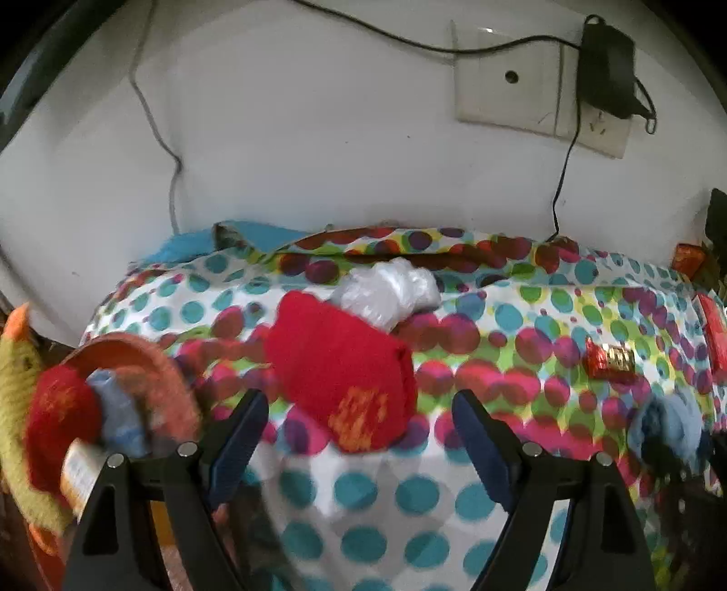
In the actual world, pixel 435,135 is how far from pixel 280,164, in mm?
Roughly 127 mm in a straight line.
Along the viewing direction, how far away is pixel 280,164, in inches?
Its depth is about 7.9 in.
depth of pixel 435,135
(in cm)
The depth is 17.3 cm.
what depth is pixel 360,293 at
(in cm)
15.8 cm.
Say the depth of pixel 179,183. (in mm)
Roughly 211 mm.
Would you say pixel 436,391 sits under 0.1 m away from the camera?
nope
